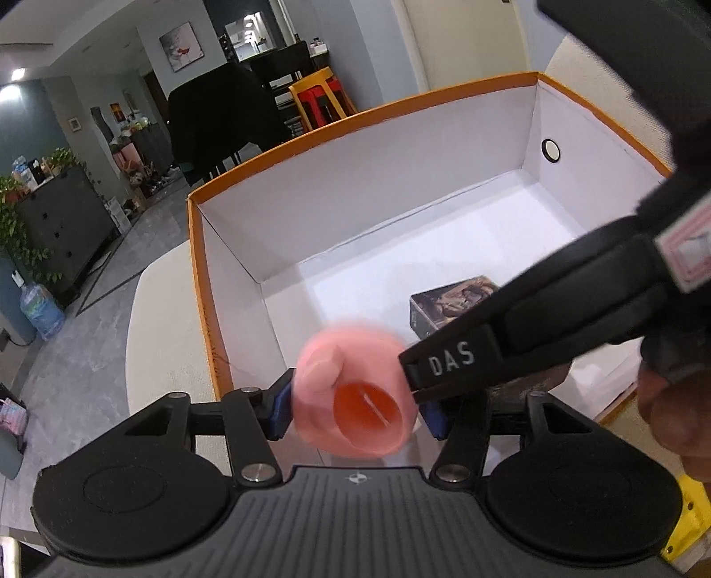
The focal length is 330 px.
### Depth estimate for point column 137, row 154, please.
Approximately 3769 mm.

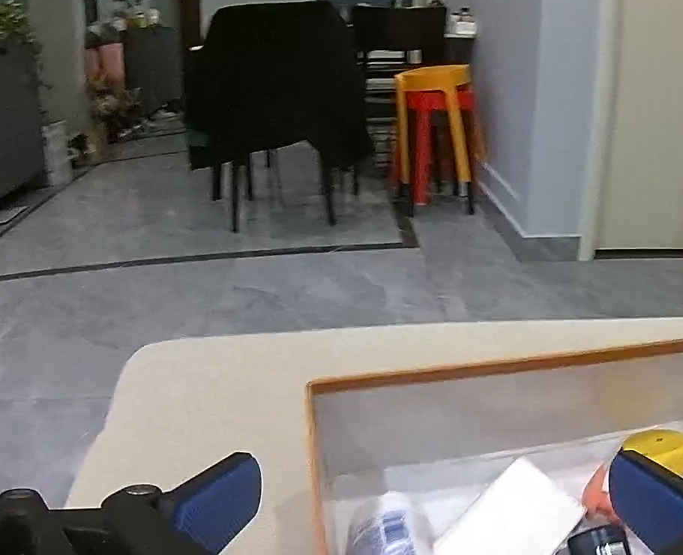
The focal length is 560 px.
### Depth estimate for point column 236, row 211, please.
Approximately 2168 mm.

